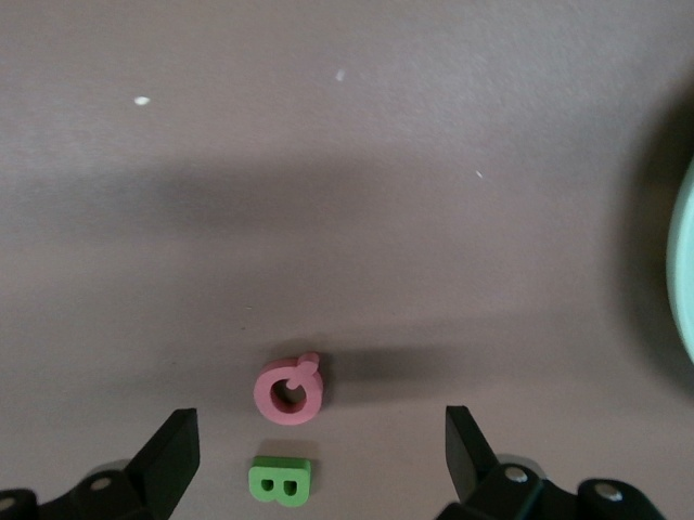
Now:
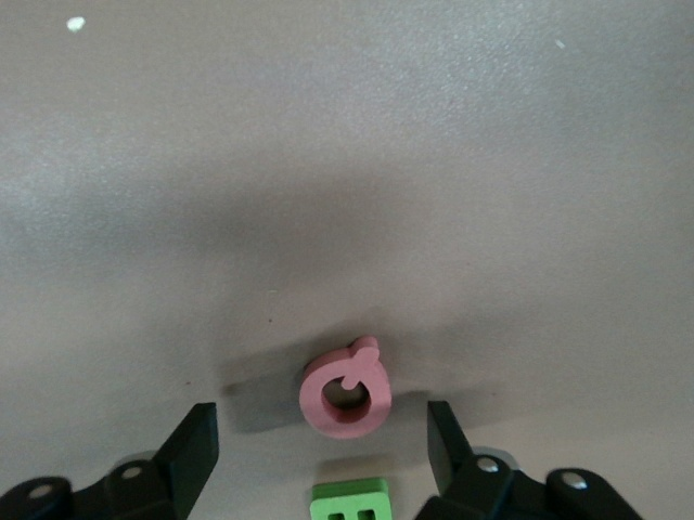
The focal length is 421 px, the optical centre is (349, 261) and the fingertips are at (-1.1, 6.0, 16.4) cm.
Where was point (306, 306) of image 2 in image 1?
[271, 322]
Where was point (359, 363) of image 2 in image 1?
[301, 371]
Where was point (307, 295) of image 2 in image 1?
[273, 315]
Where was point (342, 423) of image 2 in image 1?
[283, 412]
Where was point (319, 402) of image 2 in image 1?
[268, 395]
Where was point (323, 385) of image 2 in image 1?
[273, 383]
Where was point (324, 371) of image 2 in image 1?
[275, 372]
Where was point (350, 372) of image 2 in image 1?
[294, 376]
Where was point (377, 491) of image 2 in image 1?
[301, 468]
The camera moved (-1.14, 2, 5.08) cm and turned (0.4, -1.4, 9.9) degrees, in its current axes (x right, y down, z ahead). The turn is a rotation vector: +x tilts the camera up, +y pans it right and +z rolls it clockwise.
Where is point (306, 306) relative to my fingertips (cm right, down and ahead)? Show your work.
Match in image 1: (271, 322)
Lens distortion: small
Without the rotation = (271, 322) rotated by (-0.4, 1.4, -9.9) degrees = (293, 336)
Shift in y = 336 - 306 = 30 px
Pixels from centre = 336 - 261 = 75 px
Depth = (focal length * move down - pixels from centre * move ahead) / shift = (421 * 2 - 75 * 5.08) / 30 = (842 - 381) / 30 = 461 / 30 = 15.4 cm
Right of the camera = (x - centre x) * depth / focal length = (306 - 349) * 15.4 / 421 = -1.6 cm
Down from the camera = (y - centre y) * depth / focal length = (306 - 261) * 15.4 / 421 = 1.6 cm
From the fingertips = (right, down, depth) - fingertips = (-1.6, 1.6, 15.4) - (-1.1, 6.0, 16.4) = (-0.5, -4.4, -1.0) cm
Between the fingers? no
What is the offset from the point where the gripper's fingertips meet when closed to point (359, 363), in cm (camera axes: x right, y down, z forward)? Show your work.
Match in image 1: (301, 371)
Lens distortion: small
Without the rotation = (301, 371) rotated by (-0.4, 1.4, -9.9) degrees = (331, 380)
Shift in x = 331 - 359 = -28 px
Pixels from centre = 331 - 349 = -18 px
Depth = (focal length * move right - pixels from centre * move ahead) / shift = (421 * (-1.14) - (-18) * 5.08) / (-28) = (-479.94 - (-91.44)) / (-28) = -388.5 / (-28) = 13.9 cm
Right of the camera = (x - centre x) * depth / focal length = (359 - 349) * 13.9 / 421 = 0.3 cm
Down from the camera = (y - centre y) * depth / focal length = (363 - 261) * 13.9 / 421 = 3.4 cm
From the fingertips = (right, down, depth) - fingertips = (0.3, 3.4, 13.9) - (-1.1, 6.0, 16.4) = (1.4, -2.6, -2.5) cm
Between the fingers? no
